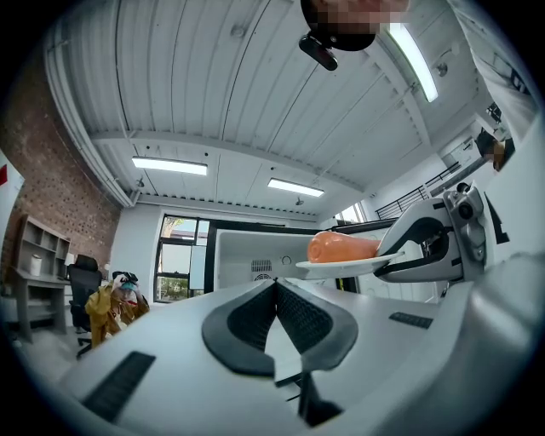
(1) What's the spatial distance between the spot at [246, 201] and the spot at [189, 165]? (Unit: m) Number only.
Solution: 1.86
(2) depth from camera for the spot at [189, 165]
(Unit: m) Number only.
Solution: 1.54
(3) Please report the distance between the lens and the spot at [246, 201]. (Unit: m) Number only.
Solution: 3.31
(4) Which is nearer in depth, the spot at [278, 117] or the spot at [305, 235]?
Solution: spot at [305, 235]
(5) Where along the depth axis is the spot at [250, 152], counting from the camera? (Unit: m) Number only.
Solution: 1.77
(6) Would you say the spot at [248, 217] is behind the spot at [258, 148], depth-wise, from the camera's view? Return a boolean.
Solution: True
